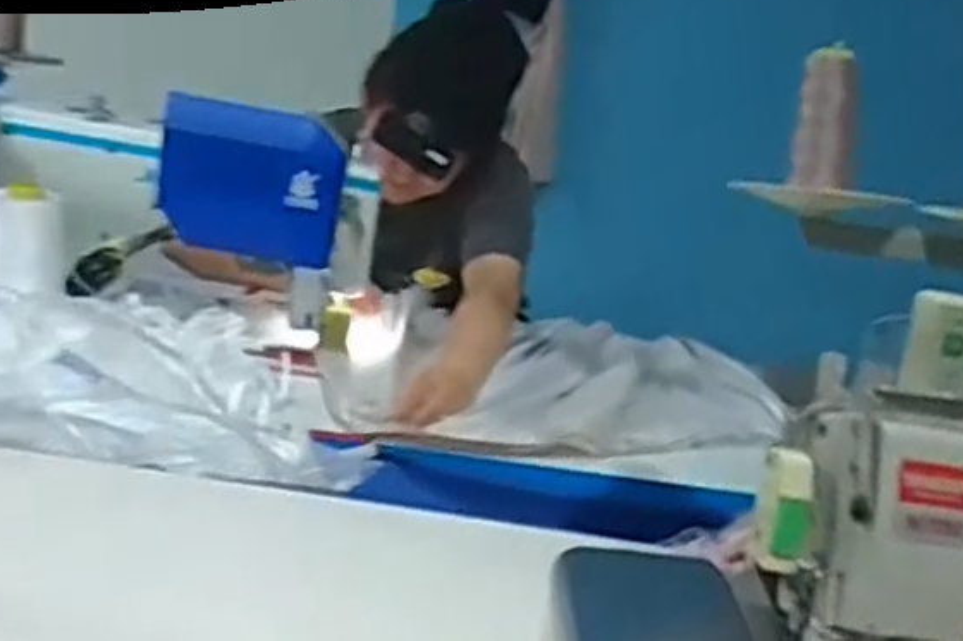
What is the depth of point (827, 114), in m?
0.738
